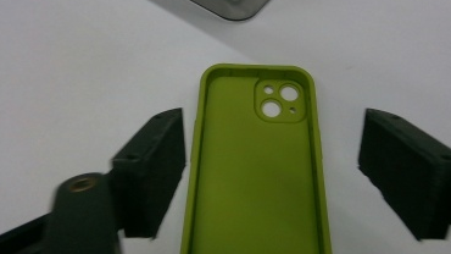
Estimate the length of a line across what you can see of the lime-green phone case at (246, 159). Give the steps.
Actual size ≈ 7.7 cm
Edge pixels: (191, 159), (321, 159)
Size in pixels = 321 - 191 = 130 px
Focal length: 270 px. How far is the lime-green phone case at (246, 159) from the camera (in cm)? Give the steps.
Depth = focal length * actual size / size in pixels = 270 * 7.7 / 130 = 16.0 cm
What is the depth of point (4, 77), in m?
0.187
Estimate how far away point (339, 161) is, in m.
0.166
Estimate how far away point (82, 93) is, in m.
0.183
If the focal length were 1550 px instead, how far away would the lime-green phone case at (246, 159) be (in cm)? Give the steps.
Depth = focal length * actual size / size in pixels = 1550 * 7.7 / 130 = 91.8 cm
